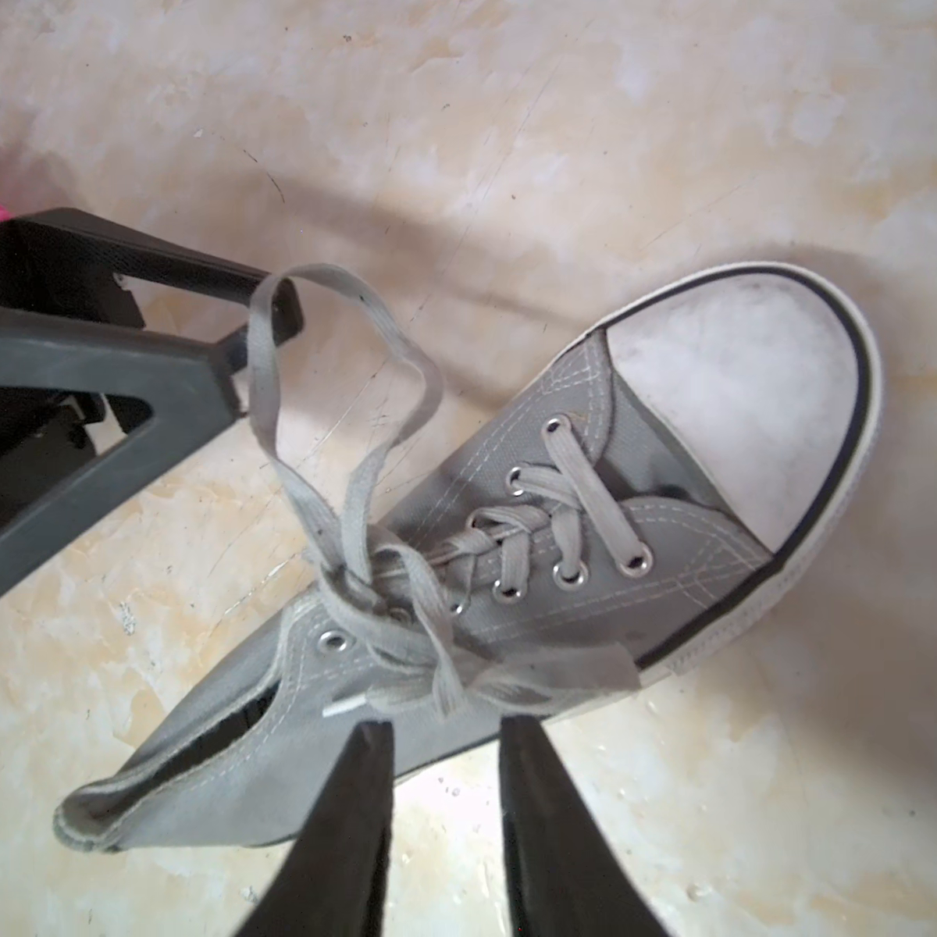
Tell me the horizontal and vertical moves to align the end effector with the grey canvas sneaker near (634,509). [cm] Tell me briefly.
=> About 5.0 centimetres to the right and 1.6 centimetres up.
Let me know the depth of the grey canvas sneaker near (634,509). [cm] Tell me briefly.
=> Somewhere near 13.7 centimetres.
